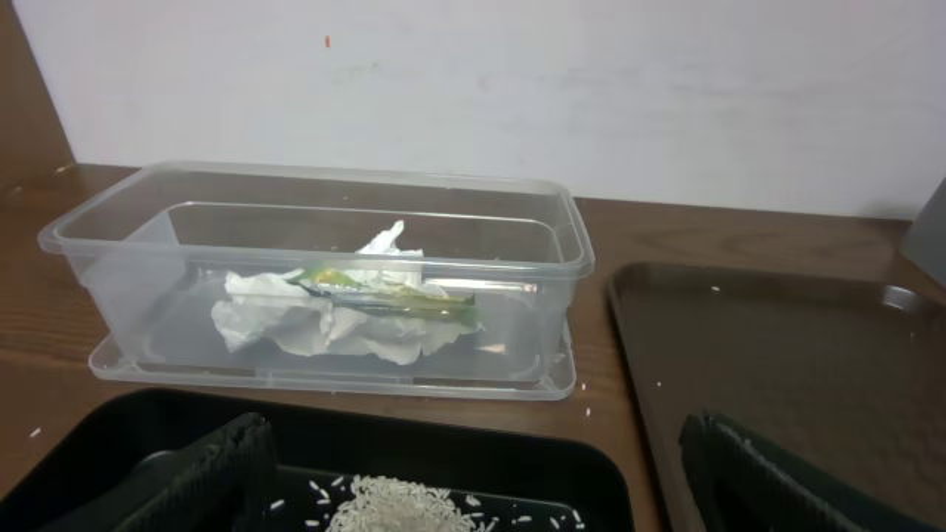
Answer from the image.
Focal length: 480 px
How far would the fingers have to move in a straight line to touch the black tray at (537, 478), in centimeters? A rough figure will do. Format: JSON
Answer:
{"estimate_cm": 18}
